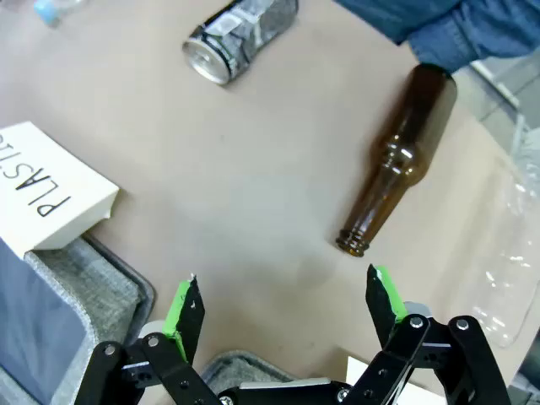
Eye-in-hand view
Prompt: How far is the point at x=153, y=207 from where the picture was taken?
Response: 9.6 inches

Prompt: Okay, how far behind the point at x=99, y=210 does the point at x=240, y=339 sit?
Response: 1.5 inches

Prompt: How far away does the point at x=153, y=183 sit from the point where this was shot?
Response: 9.7 inches

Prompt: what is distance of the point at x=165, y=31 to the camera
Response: 10.3 inches

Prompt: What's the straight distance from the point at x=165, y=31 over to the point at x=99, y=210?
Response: 7.4 inches

